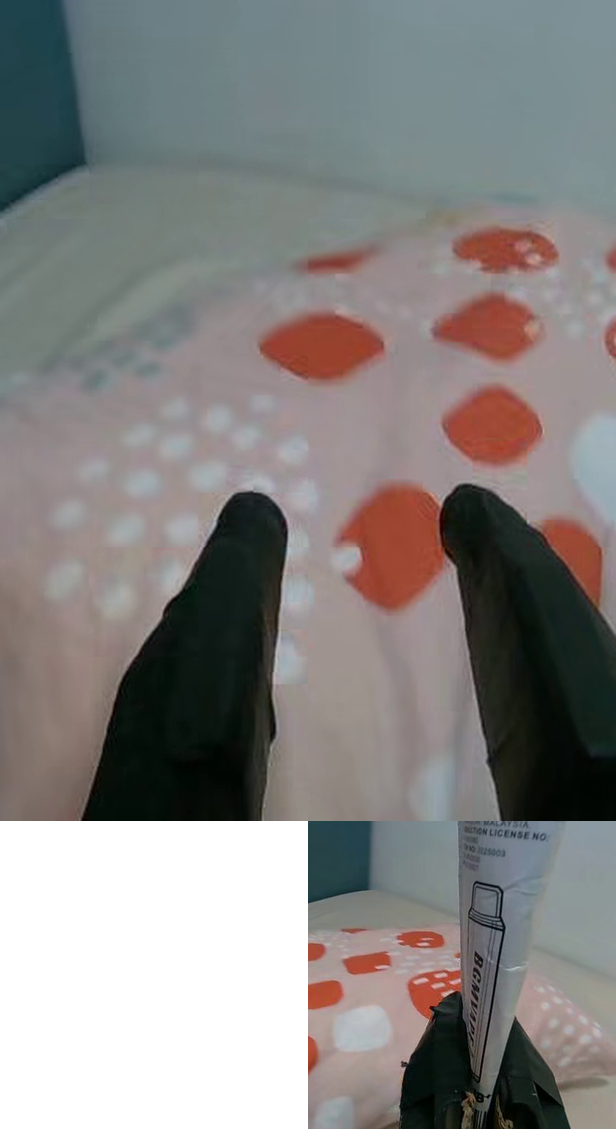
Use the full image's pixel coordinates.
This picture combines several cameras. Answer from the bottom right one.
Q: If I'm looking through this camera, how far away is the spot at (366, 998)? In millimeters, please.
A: about 316 mm
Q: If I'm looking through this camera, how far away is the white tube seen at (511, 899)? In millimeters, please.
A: about 58 mm
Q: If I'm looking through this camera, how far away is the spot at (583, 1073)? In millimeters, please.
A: about 411 mm
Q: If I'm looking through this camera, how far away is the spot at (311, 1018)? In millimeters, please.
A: about 285 mm
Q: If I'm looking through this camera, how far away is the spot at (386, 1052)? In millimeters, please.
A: about 292 mm
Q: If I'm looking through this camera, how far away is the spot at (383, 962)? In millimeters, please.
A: about 366 mm
